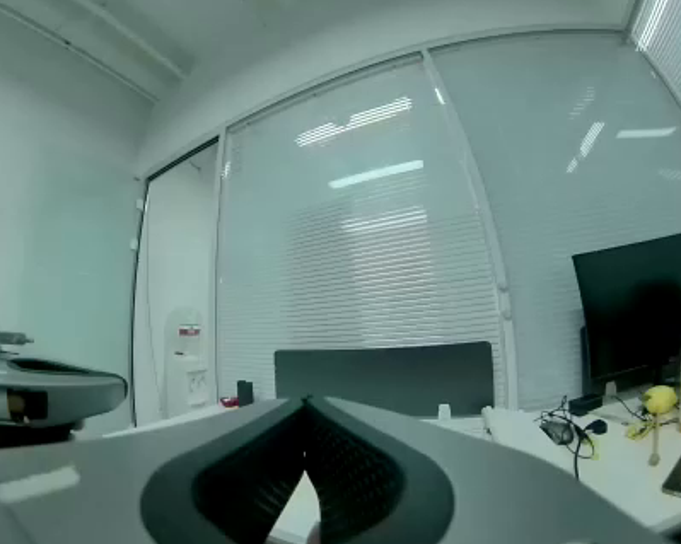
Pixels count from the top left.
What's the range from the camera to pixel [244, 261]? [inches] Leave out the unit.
45

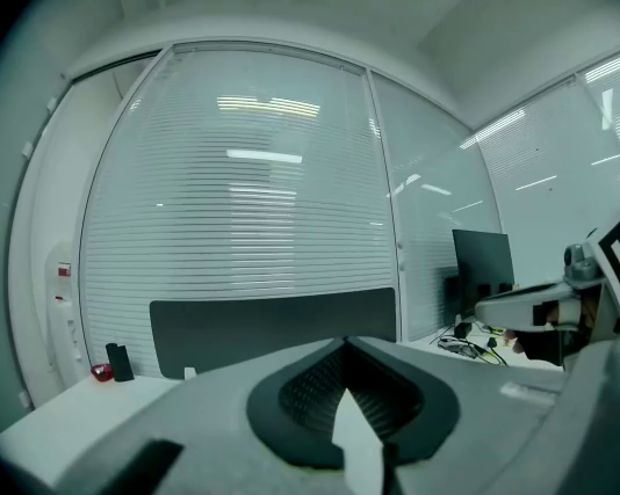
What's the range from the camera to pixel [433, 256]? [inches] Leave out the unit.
27

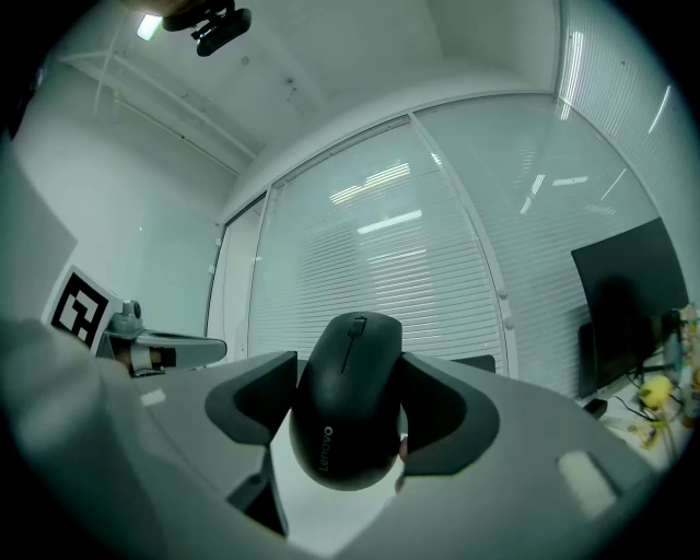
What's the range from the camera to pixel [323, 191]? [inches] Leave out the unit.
36

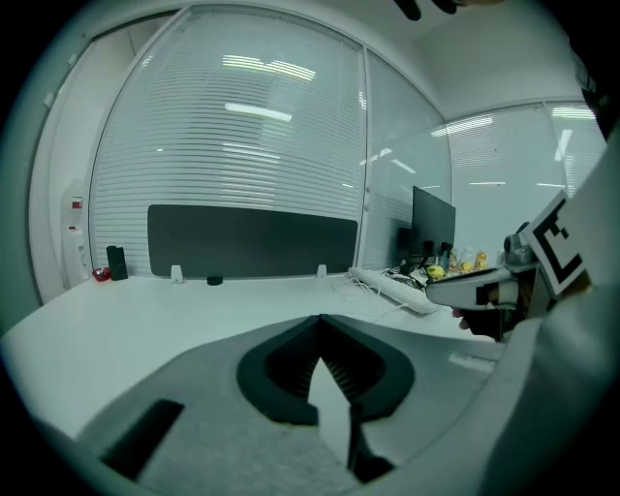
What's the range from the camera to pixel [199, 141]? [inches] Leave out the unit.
14

